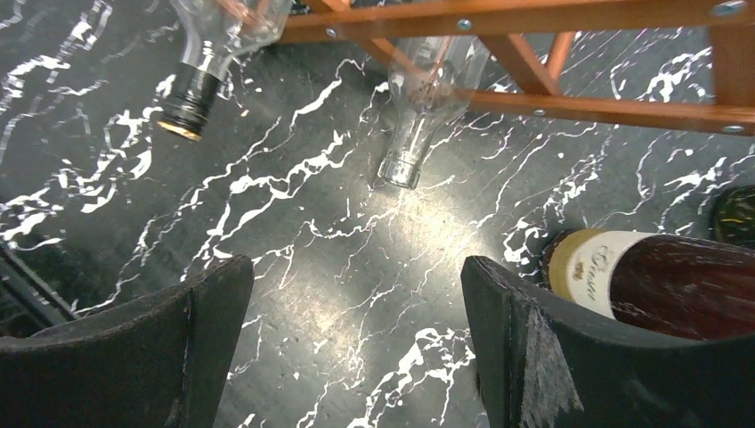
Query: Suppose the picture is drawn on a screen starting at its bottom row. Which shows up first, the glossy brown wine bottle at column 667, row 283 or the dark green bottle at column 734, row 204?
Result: the glossy brown wine bottle
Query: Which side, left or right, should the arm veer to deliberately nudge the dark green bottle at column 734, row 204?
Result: right
